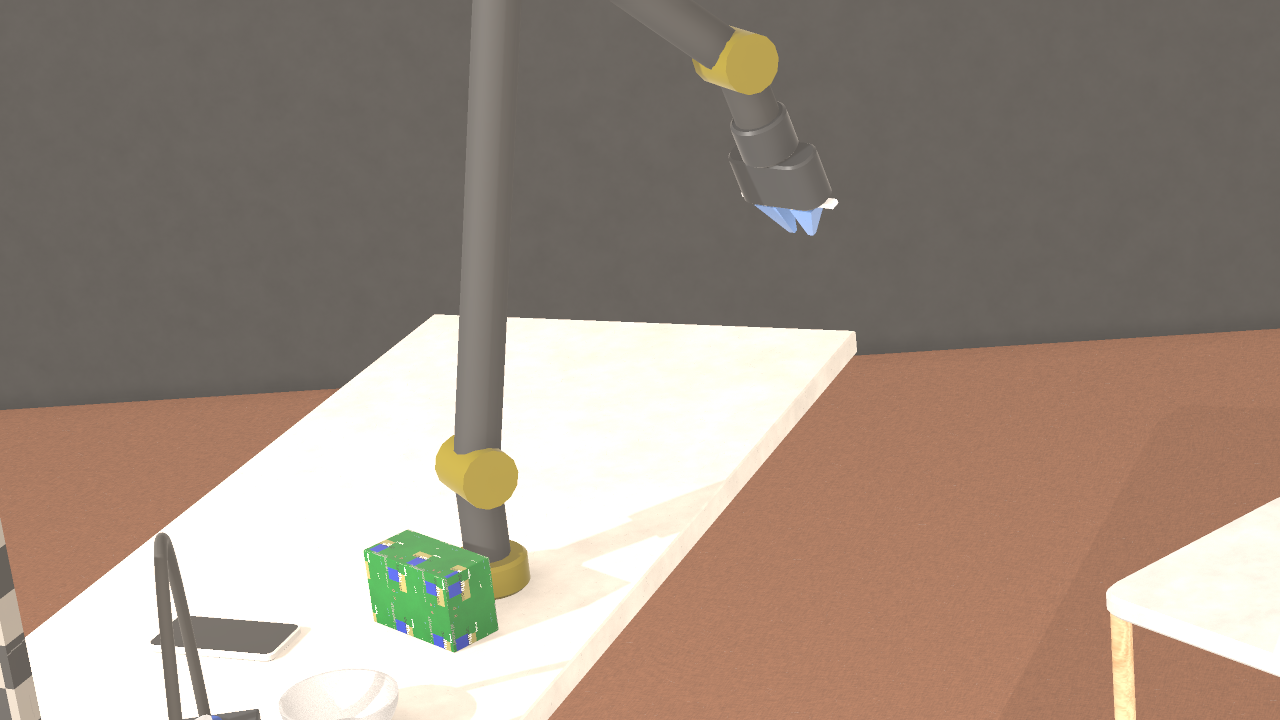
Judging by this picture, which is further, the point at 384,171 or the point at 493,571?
the point at 384,171

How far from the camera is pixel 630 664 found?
14.506 feet

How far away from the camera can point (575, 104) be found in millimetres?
5527

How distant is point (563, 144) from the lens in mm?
5560

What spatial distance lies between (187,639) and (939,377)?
3361 mm

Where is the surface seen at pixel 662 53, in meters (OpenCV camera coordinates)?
(0.047, -0.635, 5.471)

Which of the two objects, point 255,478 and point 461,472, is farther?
point 255,478

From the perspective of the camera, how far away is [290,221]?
5677 mm

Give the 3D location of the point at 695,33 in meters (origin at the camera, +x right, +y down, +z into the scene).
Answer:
(0.054, -0.318, 2.569)

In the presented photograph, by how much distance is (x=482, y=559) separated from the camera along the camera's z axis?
2.541m

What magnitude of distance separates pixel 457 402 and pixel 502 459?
7.1 cm

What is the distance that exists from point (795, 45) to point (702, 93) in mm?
219

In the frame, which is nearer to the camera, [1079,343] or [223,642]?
[223,642]

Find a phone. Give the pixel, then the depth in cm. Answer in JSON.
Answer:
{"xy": [234, 638], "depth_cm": 259.7}

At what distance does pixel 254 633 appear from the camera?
2.603 m

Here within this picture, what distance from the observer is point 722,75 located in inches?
101.95

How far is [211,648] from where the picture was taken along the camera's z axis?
258.1cm

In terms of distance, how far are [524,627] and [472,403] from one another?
0.224 m
